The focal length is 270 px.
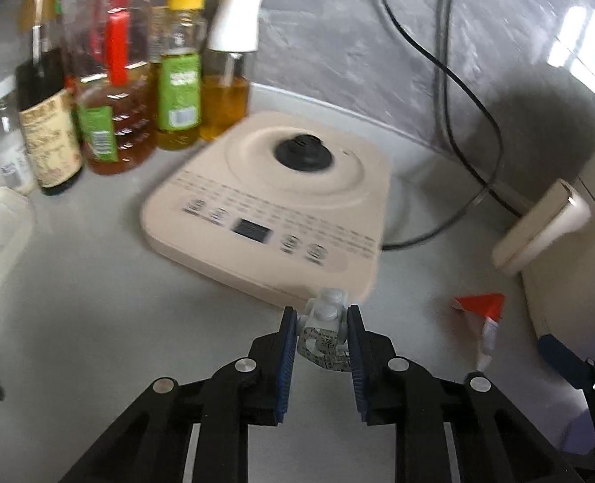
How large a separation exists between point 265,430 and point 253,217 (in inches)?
5.28

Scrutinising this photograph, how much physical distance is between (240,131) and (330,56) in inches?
5.27

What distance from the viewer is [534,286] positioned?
199 millimetres

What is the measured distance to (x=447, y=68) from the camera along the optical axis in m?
0.215

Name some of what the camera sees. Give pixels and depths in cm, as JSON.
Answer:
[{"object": "beige induction cooker", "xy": [276, 210], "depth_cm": 19.4}, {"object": "small blister pack", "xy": [325, 330], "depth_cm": 10.6}]

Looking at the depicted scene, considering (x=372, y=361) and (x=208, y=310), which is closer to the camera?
(x=372, y=361)

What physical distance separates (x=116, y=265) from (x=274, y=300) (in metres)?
0.121

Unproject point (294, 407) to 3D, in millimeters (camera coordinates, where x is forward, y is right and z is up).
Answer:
(133, -3, -93)

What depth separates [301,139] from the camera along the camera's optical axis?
0.237 metres

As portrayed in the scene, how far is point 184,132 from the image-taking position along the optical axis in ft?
0.840

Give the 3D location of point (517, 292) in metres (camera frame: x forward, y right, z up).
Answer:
(0.222, 0.238, -0.055)

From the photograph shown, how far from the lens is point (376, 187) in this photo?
0.238 metres

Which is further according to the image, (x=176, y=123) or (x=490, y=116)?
(x=176, y=123)

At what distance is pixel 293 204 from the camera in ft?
0.660

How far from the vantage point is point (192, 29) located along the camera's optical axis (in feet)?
0.597

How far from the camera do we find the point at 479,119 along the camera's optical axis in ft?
0.781

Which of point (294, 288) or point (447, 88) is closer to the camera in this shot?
point (294, 288)

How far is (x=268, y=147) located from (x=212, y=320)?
0.166 metres
